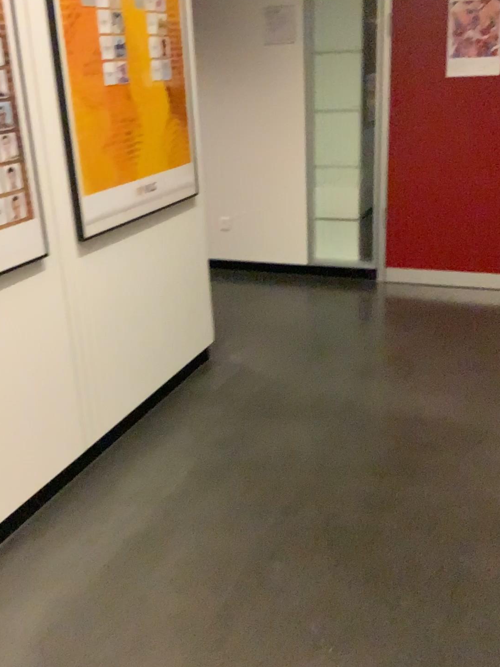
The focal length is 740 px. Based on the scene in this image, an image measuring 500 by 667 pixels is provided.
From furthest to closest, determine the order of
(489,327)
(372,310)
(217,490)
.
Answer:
(372,310) → (489,327) → (217,490)

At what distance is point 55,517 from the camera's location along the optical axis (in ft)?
8.10

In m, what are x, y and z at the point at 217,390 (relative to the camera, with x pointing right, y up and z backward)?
(-0.15, -0.26, -3.39)

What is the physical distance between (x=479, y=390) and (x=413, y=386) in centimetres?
28

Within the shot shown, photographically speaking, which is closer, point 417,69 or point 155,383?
point 155,383

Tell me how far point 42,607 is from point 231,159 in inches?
137

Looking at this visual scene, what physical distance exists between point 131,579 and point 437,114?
330cm

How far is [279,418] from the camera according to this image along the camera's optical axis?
10.2ft

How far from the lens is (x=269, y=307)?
4406mm

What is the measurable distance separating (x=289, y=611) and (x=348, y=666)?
0.24m

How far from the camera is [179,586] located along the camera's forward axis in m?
2.14

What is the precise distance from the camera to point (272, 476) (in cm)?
268

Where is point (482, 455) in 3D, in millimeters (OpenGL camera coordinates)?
(863, -453, -2737)

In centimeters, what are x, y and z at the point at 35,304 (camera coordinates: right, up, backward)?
(-69, 10, -239)

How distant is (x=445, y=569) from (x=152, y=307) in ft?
5.25

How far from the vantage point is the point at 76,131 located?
2.49m

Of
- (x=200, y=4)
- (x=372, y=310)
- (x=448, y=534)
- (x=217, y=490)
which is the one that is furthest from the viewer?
(x=200, y=4)

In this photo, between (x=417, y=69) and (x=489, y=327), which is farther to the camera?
(x=417, y=69)

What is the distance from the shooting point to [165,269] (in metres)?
3.22

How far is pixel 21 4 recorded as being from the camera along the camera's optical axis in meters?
2.18

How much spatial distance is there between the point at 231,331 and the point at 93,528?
1803 mm

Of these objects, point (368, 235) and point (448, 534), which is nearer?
point (448, 534)

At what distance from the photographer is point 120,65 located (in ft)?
8.75
